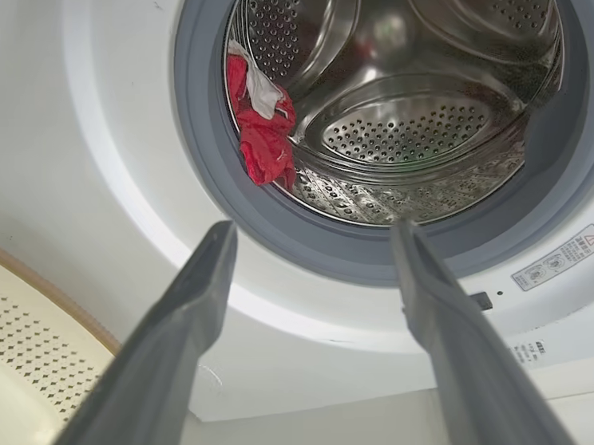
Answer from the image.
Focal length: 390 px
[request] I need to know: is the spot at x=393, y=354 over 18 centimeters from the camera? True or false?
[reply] True
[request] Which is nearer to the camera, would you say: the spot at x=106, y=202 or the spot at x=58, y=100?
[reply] The spot at x=58, y=100
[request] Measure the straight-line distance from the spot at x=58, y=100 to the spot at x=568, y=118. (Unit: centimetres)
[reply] 41.6 centimeters
